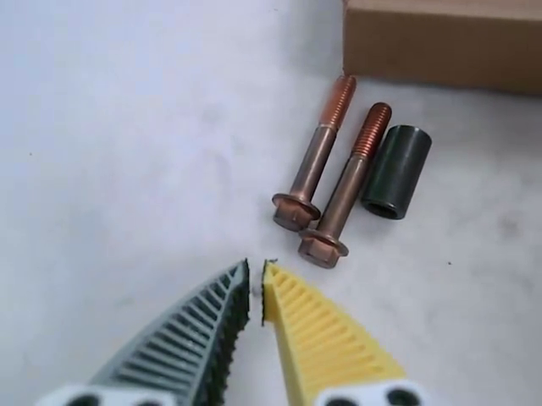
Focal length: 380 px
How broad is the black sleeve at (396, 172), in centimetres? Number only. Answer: 1.8
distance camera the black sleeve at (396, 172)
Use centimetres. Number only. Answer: 14.5
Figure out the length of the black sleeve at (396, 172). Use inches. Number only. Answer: 1.5
